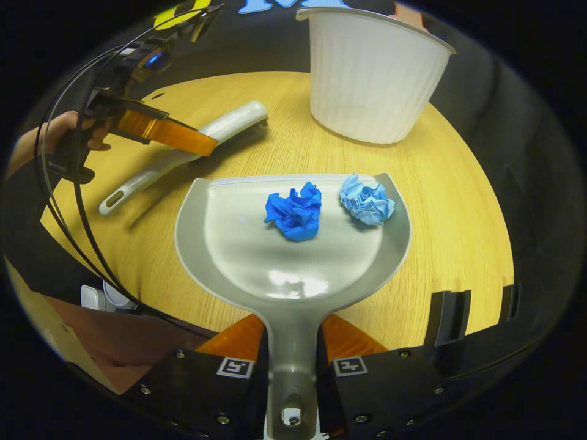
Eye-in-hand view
The smooth grey dustpan at (290, 257) lies at roughly 17 cm from the camera.
The camera is separated from the spot at (246, 203) by 20 cm.
Depth comparison of the spot at (221, 198) and the spot at (247, 278): the farther is the spot at (221, 198).
Between the spot at (341, 252) and the spot at (219, 348), the nearer to the camera turns out to be the spot at (219, 348).
The spot at (221, 198) lies at a distance from the smooth grey dustpan at (290, 257) of about 10 cm.
